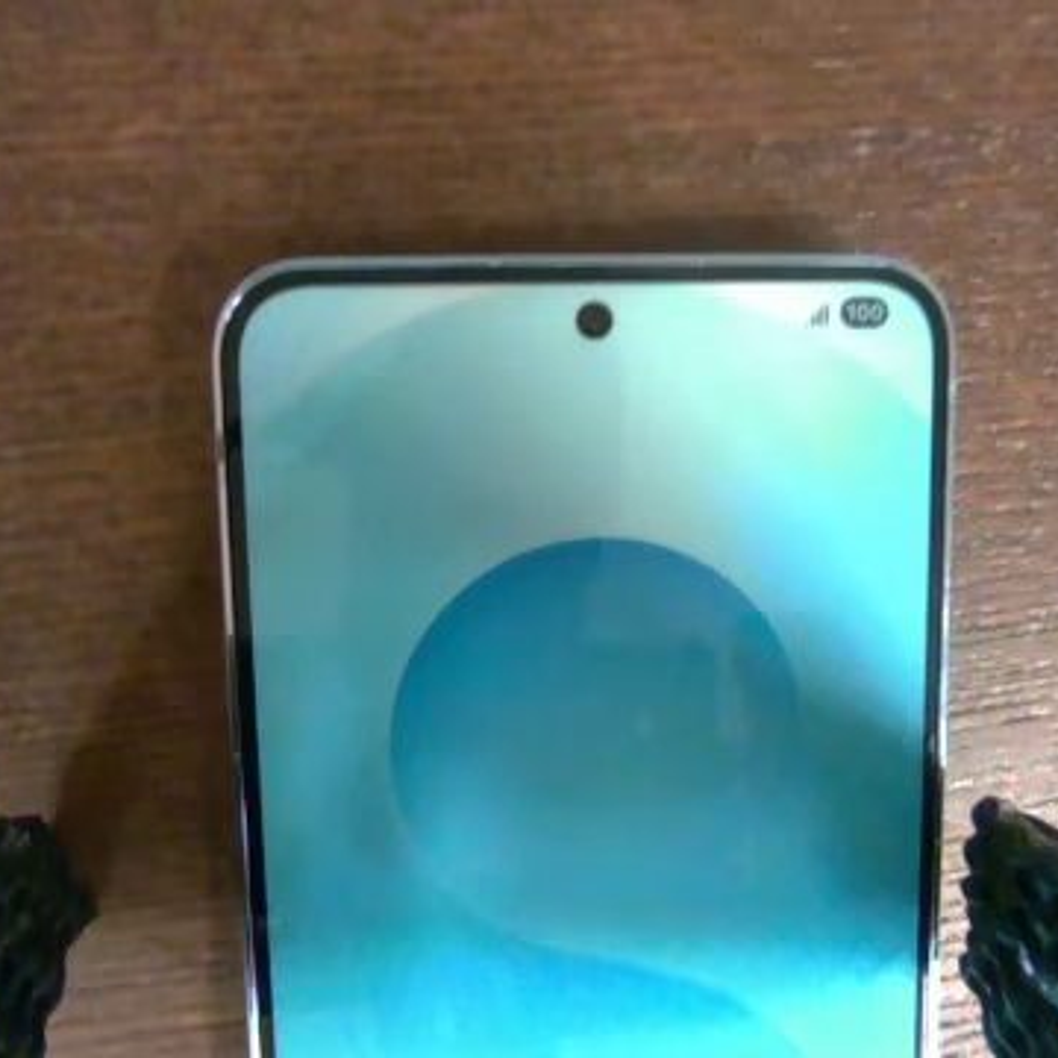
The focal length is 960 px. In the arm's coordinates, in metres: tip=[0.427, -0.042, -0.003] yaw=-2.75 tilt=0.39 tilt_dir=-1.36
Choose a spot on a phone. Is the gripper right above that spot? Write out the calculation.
Phone: pixel (586, 677)
Going straight down, the gripper lands at: (518, 868)
Error right in the picture ≈ 0.006 m
Error up in the picture ≈ 0.020 m
Picture right, in the arm's axes = (cos(yaw), sin(yaw)) = (cos(-2.75), sin(-2.75)) = (-0.924, -0.382)
Picture up, in the arm's axes = (-sin(yaw), cos(yaw)) = (0.382, -0.924)
Move = error right · picture right + error up · picture up = 0.006 · (-0.924, -0.382) + 0.020 · (0.382, -0.924) = (0.002, -0.021) m
Goal = tip + move = (0.427, -0.042) + (0.002, -0.021) = (0.429, -0.063) m
Length of the move = √(0.002² + (-0.021)²) = 0.021 m
Lined up (within 0.02 m)? 0.021 ≥ 0.02, so no
